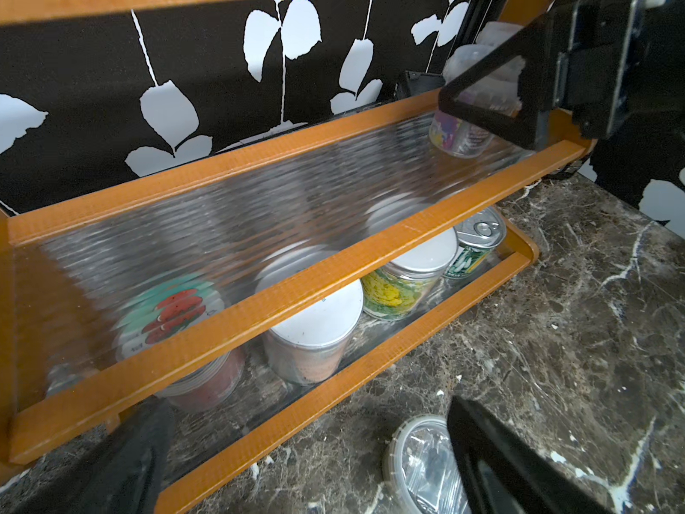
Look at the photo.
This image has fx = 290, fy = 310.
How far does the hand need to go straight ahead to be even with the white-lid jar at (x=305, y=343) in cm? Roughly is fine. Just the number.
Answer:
9
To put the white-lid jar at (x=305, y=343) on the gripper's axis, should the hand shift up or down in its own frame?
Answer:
down
